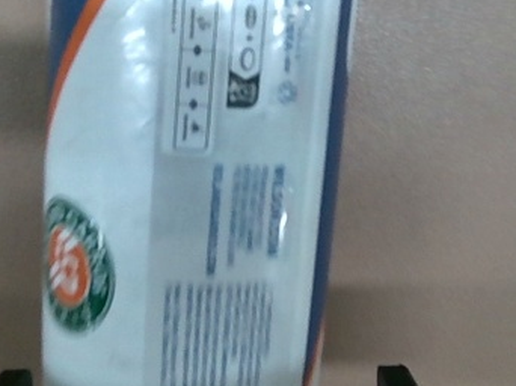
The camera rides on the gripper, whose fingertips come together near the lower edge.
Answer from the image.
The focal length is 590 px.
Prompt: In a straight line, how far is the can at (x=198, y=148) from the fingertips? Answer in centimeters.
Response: approximately 8.5 cm

